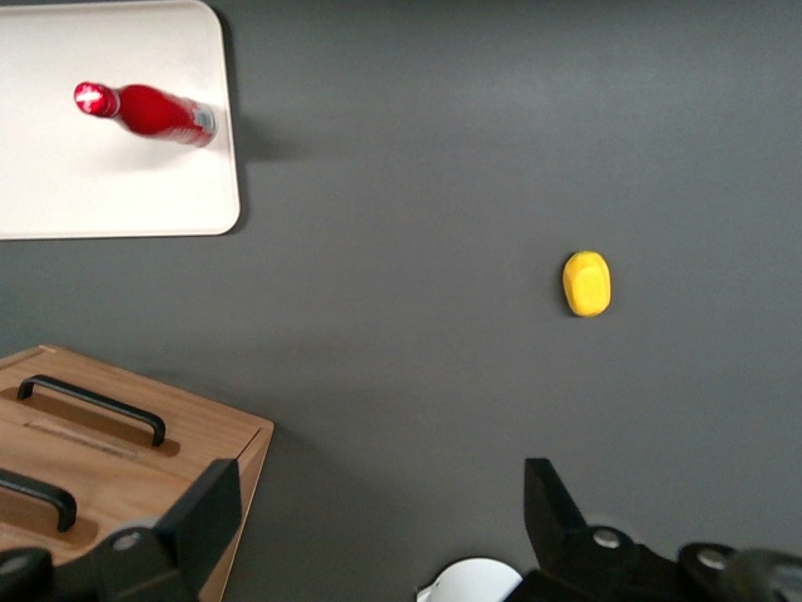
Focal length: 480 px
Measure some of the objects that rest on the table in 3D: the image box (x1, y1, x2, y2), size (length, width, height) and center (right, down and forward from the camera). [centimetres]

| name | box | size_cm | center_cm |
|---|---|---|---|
| yellow oval object | [563, 251, 612, 317] | [7.5, 5.0, 4.1] | [22.3, -2.3, 58.3] |

